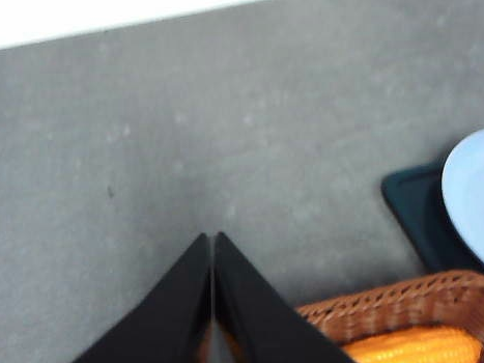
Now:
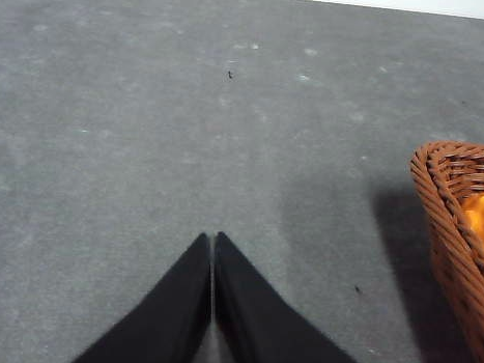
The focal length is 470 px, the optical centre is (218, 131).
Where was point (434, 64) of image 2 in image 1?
[295, 93]
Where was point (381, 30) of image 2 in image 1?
[244, 50]
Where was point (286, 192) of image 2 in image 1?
hidden
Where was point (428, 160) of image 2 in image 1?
hidden
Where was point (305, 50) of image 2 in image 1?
[175, 117]
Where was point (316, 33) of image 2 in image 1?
[183, 81]
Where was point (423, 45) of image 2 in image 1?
[283, 61]
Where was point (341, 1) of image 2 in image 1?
[201, 10]
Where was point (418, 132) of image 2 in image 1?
[284, 211]
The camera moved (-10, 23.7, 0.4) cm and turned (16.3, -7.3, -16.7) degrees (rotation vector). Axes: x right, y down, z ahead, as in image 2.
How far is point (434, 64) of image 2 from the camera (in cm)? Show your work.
Match in image 1: (295, 93)
Lens distortion: small
Corrected for the turn = (295, 93) rotated by (-16.3, 7.3, 16.7) degrees = (349, 262)
Parallax in y = 262 − 64 = 198 px
Pixels from centre = 262 − 131 = 131 px
Depth = (focal length × move down − pixels from centre × move ahead) / parallax = (470 × 23.7 − 131 × 0.4) / 198 = (11139 − 52.4) / 198 = 11086.6 / 198 = 56.0 cm
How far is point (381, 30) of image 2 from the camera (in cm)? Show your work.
Match in image 1: (244, 50)
Lens distortion: small
Corrected for the turn = (244, 50) rotated by (-16.3, 7.3, 16.7) degrees = (307, 203)
Parallax in y = 203 − 30 = 173 px
Pixels from centre = 203 − 131 = 72 px
Depth = (focal length × move down − pixels from centre × move ahead) / parallax = (470 × 23.7 − 72 × 0.4) / 173 = (11139 − 28.8) / 173 = 11110.2 / 173 = 64.2 cm
